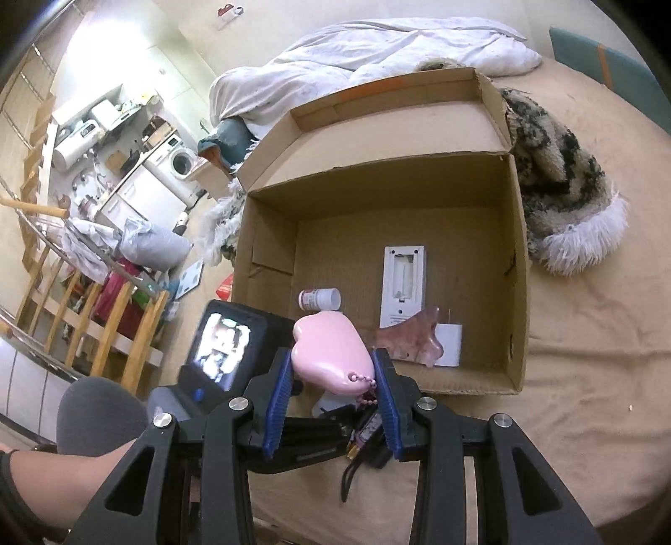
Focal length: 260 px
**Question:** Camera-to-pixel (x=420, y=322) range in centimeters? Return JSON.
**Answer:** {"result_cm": 23.3}

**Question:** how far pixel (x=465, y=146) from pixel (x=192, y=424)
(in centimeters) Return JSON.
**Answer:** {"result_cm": 24.4}

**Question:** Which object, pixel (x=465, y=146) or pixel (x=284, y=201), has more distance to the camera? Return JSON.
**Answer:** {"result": "pixel (x=284, y=201)"}

